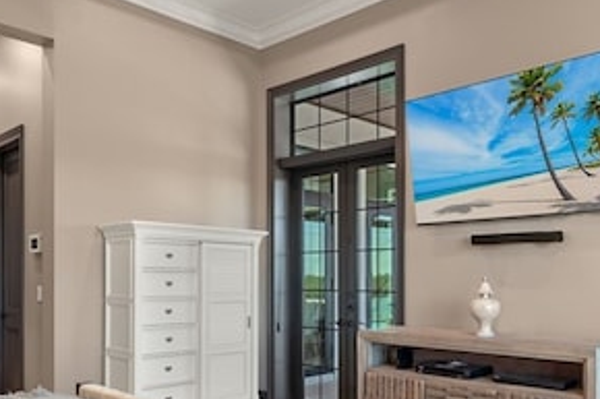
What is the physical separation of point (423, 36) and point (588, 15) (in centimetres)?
124

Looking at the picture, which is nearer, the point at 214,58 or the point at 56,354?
the point at 56,354

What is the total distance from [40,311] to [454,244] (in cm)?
308

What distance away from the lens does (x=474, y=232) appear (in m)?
3.84

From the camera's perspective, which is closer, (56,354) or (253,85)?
(56,354)

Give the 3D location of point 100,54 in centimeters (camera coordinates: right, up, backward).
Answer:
(-142, 103, -488)

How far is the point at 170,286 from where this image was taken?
449 centimetres

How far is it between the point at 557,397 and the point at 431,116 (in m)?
2.12

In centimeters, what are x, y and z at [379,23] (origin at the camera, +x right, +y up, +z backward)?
(65, 133, -470)

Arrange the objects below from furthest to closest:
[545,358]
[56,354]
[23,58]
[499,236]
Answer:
[23,58], [56,354], [499,236], [545,358]

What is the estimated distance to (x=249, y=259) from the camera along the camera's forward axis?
4958 millimetres

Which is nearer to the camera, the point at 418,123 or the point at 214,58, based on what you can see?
the point at 418,123

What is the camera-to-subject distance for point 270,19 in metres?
5.47

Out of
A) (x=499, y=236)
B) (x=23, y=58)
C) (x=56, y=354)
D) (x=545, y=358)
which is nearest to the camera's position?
(x=545, y=358)

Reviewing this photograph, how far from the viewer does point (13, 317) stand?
5309mm

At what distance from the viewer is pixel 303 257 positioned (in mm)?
5546

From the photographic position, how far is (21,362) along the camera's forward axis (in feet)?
16.4

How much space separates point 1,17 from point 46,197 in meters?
1.19

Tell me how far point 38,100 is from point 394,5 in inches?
108

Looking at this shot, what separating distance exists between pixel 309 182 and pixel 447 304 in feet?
6.74

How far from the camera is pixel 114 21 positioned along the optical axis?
4985 millimetres

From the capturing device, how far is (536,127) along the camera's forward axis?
350 cm

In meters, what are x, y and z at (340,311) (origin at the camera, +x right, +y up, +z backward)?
(0.37, -0.99, -5.07)
